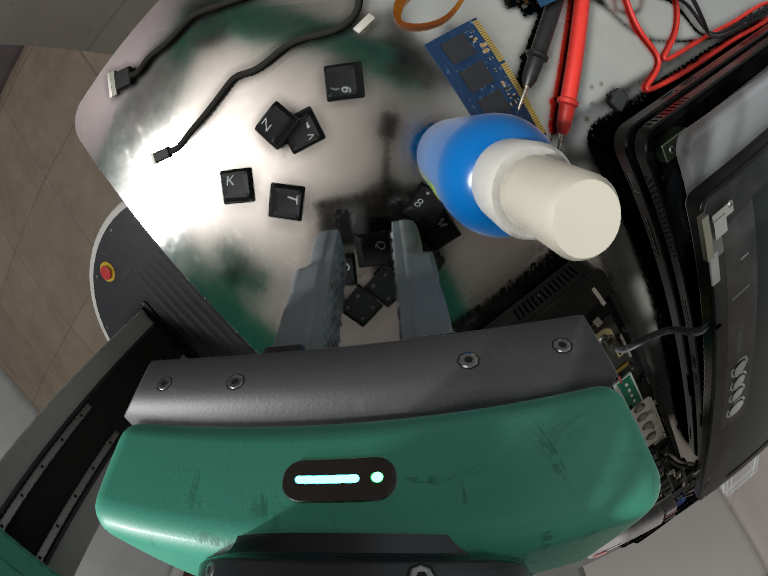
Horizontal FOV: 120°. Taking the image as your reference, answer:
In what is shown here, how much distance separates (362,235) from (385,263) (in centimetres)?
1.9

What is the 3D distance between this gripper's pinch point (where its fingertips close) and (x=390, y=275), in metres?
0.033

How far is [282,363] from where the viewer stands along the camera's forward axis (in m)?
0.078

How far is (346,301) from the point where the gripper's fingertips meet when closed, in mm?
46

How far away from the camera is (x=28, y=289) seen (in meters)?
0.980

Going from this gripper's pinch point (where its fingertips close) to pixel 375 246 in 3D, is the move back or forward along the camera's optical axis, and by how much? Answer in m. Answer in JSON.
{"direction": "forward", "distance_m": 0.020}

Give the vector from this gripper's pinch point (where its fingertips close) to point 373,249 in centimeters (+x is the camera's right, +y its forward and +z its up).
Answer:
(0.2, 2.1, 0.0)

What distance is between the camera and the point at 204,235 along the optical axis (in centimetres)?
18.4

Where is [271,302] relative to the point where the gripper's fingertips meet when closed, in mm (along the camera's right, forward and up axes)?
(-56, 37, -28)

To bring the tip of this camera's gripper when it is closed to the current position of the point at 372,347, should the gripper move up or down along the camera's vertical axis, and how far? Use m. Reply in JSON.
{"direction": "down", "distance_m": 0.032}

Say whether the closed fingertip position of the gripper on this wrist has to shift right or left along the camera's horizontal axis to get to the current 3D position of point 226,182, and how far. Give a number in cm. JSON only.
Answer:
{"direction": "left", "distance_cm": 7.3}

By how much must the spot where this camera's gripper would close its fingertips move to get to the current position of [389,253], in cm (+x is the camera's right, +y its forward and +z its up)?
(1.0, 2.2, -0.2)

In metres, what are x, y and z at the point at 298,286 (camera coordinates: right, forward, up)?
(-0.030, 0.125, 0.001)

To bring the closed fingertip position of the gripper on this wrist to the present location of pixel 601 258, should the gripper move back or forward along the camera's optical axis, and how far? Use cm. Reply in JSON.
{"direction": "forward", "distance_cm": 2.4}

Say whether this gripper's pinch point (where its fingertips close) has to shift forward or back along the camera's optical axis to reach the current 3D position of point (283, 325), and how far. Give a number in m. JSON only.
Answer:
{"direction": "back", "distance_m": 0.055}

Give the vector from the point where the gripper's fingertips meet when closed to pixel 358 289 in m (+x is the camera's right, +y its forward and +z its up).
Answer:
(-0.007, 0.032, -0.020)

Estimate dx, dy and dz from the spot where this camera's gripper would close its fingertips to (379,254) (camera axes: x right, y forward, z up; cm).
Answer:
(0.5, 2.2, -0.3)

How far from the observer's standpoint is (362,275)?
193mm

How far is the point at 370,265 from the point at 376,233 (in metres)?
0.017

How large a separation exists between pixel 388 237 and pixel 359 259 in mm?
19
